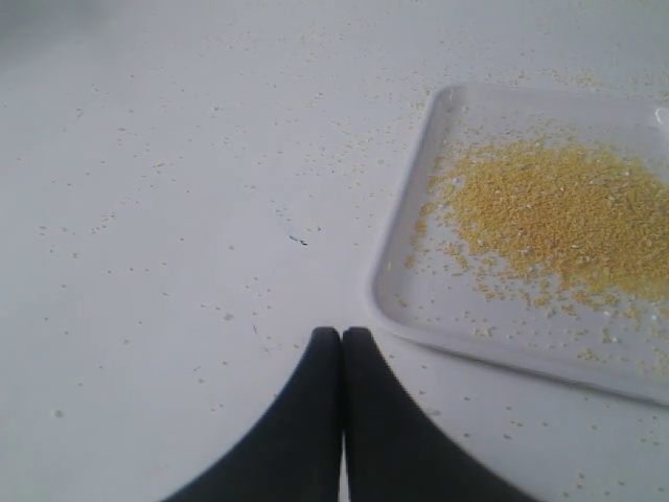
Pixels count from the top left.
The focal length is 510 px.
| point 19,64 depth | 20.6 inches |
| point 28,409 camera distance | 9.9 inches |
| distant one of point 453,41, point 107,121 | point 453,41 |
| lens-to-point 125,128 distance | 17.0 inches |
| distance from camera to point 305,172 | 14.8 inches |
